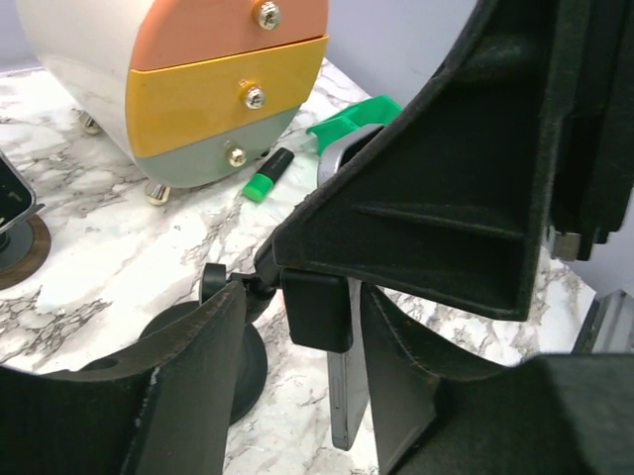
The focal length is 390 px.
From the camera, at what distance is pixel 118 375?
0.206 ft

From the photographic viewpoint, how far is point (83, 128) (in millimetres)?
442

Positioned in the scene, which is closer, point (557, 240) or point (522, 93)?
point (522, 93)

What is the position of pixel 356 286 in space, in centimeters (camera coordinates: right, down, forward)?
(1.3, 1.7, 14.6)

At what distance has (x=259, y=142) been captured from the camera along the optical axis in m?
0.45

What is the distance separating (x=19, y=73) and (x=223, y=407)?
54.7 centimetres

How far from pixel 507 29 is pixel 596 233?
61mm

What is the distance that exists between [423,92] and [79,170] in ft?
1.41

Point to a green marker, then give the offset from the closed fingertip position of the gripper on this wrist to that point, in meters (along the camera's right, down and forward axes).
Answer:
(267, 175), offset (-0.058, -0.101, 0.331)

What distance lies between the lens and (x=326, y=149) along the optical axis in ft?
0.43

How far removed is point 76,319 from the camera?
327 mm

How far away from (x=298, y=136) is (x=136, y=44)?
329 mm

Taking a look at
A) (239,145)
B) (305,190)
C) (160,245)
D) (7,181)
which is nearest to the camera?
(7,181)

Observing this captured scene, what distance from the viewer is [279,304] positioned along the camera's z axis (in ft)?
1.32

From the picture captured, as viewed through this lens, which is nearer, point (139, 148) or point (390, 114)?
point (139, 148)

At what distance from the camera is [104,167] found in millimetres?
426

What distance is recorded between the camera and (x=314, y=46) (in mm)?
394

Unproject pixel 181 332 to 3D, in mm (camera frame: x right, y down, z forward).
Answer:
(-34, 22, 94)
